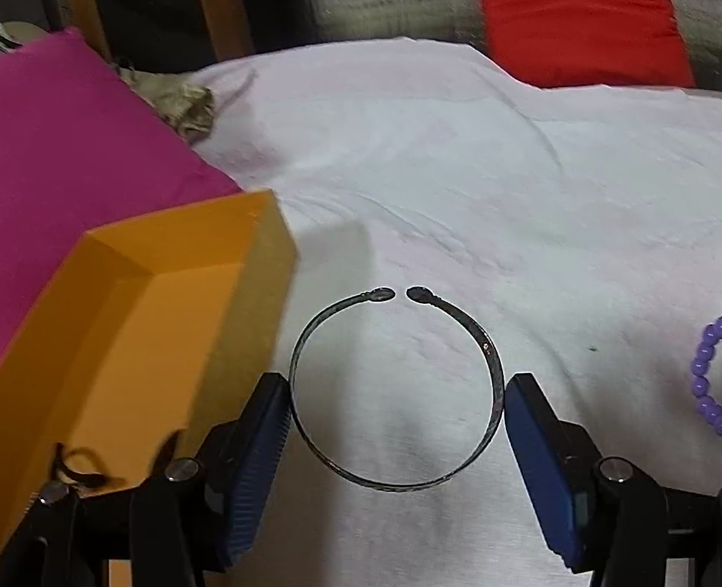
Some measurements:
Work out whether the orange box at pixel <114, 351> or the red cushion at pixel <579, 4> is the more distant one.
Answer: The red cushion is further away.
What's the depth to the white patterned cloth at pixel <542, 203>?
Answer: Depth: 352mm.
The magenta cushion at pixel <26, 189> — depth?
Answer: The camera is 336mm from the magenta cushion at pixel <26, 189>.
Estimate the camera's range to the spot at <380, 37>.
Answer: Roughly 920mm.
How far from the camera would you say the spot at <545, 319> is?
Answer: Estimated at 269mm.
